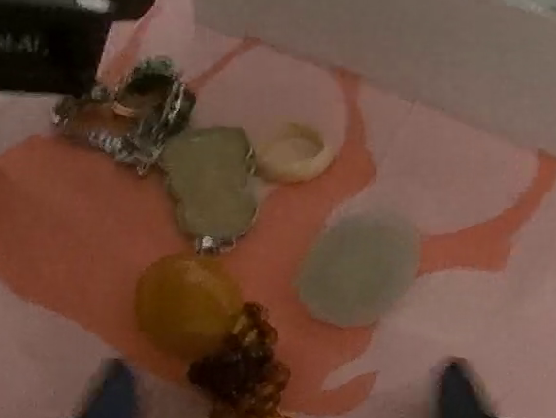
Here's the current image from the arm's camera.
1. The arm nudges the flat green stone directly toward the pale green pendant. In which image direction does the flat green stone move, right or left?
left
2. Looking from the camera, where would a wedge on the pale green pendant stop it from drifting sideways into the flat green stone, right or left?
right
3. Does a band rising from the image's bottom edge touch the pale green pendant before it touches the flat green stone?
no
